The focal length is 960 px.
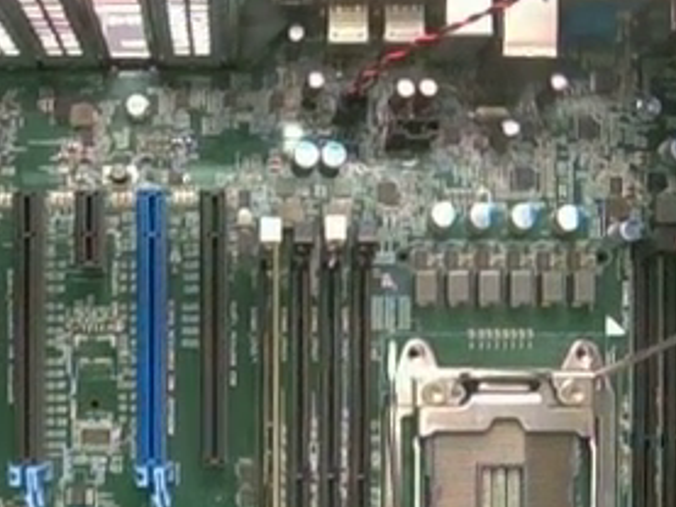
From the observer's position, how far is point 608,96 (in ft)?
1.15

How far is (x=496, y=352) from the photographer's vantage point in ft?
1.09

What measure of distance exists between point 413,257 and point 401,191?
0.075 ft

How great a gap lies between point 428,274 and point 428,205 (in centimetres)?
2.5

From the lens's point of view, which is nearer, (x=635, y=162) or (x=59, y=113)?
(x=59, y=113)

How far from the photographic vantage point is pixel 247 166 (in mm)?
332

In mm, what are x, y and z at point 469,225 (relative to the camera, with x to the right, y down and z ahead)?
(43, -9, 333)

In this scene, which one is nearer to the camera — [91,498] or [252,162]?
[91,498]

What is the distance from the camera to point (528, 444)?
32.8 cm

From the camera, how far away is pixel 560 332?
1.106 feet

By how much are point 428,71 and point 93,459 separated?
0.571 feet

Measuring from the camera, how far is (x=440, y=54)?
0.34 meters

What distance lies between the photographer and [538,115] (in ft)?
1.13

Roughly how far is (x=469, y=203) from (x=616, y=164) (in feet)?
0.17

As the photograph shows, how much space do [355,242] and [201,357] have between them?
64mm

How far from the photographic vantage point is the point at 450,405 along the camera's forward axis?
32.5 centimetres

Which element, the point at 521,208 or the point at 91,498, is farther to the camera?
the point at 521,208

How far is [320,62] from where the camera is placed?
0.34 metres

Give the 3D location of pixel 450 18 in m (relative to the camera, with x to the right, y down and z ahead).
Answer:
(0.034, -0.072, 0.316)

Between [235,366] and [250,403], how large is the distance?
13 millimetres

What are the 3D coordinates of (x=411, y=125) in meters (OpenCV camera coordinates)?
(0.023, -0.041, 0.328)
